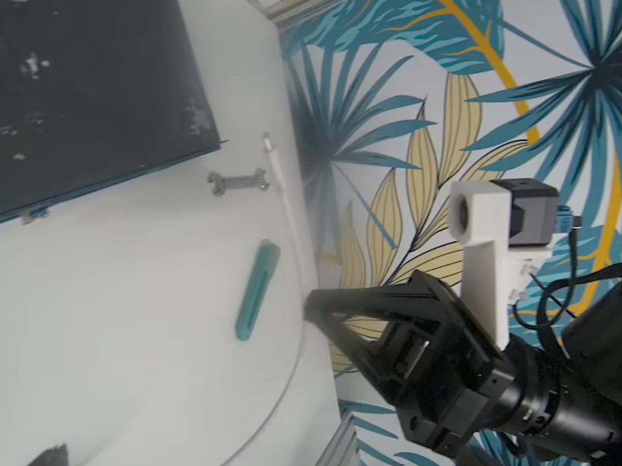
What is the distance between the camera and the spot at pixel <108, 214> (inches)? 12.7 inches
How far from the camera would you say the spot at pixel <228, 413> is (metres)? 0.436 metres
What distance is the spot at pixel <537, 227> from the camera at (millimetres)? 218 millimetres
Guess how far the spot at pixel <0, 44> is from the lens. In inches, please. 8.5 inches
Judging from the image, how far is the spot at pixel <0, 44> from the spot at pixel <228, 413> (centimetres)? 38.0 centimetres
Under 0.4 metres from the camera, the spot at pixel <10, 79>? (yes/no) Yes
